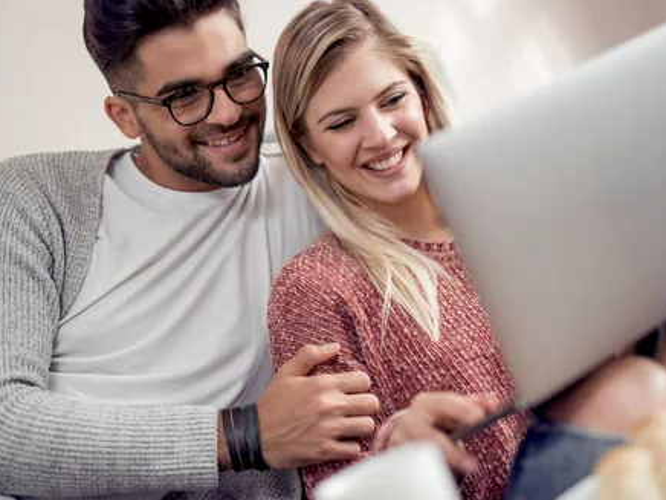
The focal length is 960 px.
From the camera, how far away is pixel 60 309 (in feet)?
5.44

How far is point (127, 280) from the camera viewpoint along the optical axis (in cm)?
167

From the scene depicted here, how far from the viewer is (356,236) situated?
4.67ft

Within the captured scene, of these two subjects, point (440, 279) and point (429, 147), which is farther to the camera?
point (440, 279)

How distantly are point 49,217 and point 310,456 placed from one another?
673 millimetres

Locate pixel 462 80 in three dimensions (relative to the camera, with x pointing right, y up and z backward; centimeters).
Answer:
(41, 53, -300)

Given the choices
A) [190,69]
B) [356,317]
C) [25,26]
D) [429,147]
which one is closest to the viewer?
[429,147]

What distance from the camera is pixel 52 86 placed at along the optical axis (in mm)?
2257

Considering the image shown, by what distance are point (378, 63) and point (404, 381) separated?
47cm

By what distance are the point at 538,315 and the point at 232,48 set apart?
1079 millimetres

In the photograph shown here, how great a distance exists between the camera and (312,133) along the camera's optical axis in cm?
145

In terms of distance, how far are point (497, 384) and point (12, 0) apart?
1506 mm

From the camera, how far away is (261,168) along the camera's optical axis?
5.90 feet

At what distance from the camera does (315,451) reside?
1316 millimetres

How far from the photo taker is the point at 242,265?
1.65 m

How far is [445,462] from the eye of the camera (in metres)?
0.76

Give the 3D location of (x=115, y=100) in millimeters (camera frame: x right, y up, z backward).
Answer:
(-408, 281, -1815)

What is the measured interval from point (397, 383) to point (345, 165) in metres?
0.33

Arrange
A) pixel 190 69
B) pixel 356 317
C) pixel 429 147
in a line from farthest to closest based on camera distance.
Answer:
pixel 190 69 > pixel 356 317 > pixel 429 147

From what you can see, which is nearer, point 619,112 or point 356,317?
point 619,112

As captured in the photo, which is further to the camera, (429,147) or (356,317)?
(356,317)

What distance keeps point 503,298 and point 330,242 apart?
0.73m

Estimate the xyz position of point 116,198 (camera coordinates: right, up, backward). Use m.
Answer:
(-0.39, 0.09, -1.75)
